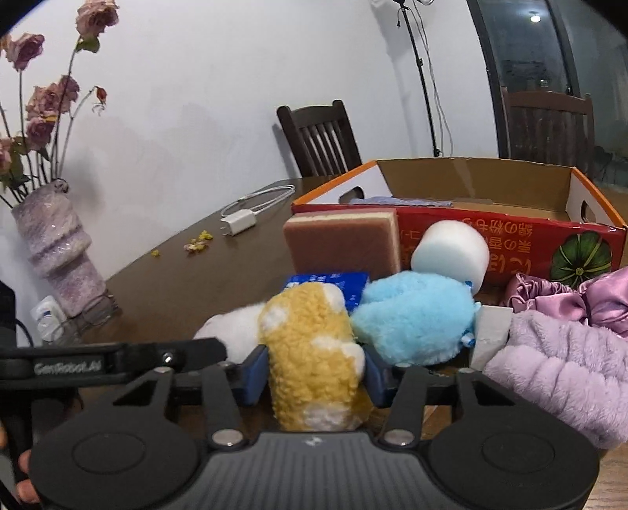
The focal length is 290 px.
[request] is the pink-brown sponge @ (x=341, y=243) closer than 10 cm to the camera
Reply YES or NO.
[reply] NO
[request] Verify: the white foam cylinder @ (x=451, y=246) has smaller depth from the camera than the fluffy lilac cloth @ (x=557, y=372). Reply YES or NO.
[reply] NO
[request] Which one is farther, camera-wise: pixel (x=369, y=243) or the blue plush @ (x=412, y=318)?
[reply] pixel (x=369, y=243)
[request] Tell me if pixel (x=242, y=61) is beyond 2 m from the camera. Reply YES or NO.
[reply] NO
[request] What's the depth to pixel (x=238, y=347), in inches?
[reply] approximately 6.2 in
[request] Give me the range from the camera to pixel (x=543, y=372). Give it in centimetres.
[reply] approximately 10.2 cm
